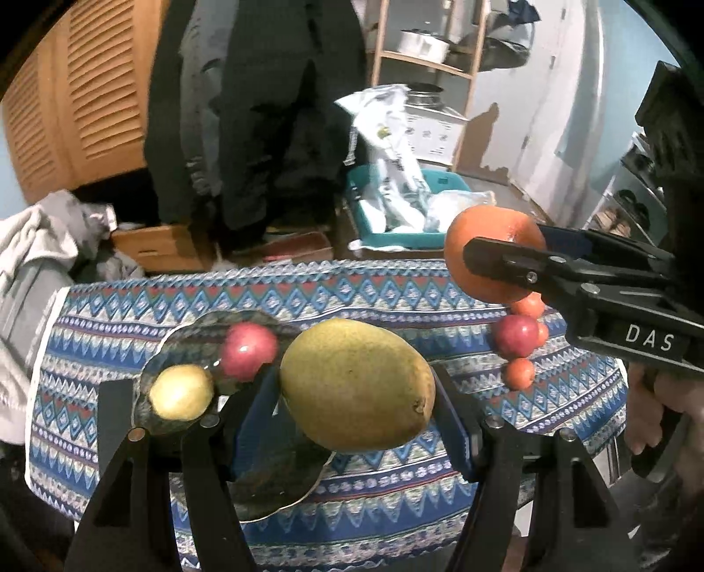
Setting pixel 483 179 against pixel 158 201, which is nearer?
pixel 158 201

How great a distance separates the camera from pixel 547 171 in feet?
4.254

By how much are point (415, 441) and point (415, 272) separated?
0.828 feet

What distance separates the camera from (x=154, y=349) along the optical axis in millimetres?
305

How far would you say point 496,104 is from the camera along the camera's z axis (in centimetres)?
116.6

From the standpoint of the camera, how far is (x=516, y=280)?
0.109 m

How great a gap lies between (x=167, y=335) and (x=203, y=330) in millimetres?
48

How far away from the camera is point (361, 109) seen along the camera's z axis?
41.4 centimetres

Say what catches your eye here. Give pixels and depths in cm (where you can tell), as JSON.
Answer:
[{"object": "yellow fruit", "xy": [181, 392], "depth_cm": 23.2}, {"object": "green pear", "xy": [357, 390], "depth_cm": 8.5}, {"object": "glass plate", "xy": [176, 348]}, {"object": "red apple", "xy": [249, 351], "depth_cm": 26.3}]

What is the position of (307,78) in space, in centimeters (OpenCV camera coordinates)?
(-8.2, -42.4, 39.2)

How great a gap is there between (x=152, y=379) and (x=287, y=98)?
1.614 feet

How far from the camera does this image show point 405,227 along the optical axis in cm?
58.4

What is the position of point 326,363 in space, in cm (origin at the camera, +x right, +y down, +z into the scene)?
(-0.8, 2.3, 9.1)

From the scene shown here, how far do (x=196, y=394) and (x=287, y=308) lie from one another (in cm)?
17.2

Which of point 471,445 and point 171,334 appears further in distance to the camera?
point 171,334

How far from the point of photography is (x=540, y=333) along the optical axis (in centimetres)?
35.6

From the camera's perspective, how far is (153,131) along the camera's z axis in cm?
36.7

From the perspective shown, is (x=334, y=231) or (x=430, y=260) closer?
(x=430, y=260)
